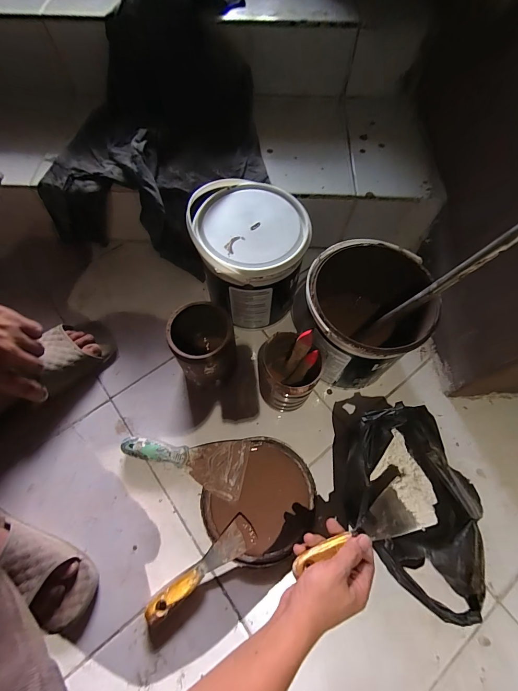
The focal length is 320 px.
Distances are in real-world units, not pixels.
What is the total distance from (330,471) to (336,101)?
2.711 ft

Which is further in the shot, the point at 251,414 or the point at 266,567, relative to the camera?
the point at 251,414

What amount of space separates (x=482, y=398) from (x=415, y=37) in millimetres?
755

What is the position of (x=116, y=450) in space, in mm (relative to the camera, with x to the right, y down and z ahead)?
(-244, 180, 540)

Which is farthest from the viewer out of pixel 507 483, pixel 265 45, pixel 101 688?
pixel 265 45

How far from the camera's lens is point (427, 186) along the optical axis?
0.618 meters

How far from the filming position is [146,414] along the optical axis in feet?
1.859

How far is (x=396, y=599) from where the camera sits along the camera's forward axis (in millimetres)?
462

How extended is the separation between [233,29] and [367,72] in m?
0.308

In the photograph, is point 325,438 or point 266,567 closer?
point 266,567

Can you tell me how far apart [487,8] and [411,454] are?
818mm

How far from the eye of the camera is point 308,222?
0.493 meters

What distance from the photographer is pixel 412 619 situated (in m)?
0.449

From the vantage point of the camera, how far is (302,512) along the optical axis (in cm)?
49.3

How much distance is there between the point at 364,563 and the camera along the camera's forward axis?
372 mm

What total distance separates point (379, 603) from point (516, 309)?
1.525 feet

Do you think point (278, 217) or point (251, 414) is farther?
point (251, 414)

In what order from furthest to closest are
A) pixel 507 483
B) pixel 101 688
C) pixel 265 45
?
pixel 265 45
pixel 507 483
pixel 101 688

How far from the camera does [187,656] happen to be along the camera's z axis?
0.433m

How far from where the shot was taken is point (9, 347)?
0.963 ft

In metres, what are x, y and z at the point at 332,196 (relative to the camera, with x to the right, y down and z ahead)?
(0.141, -0.283, 0.600)

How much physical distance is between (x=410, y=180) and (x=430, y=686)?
810mm

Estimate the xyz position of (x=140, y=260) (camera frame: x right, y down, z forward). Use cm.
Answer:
(-26.6, -19.0, 70.6)
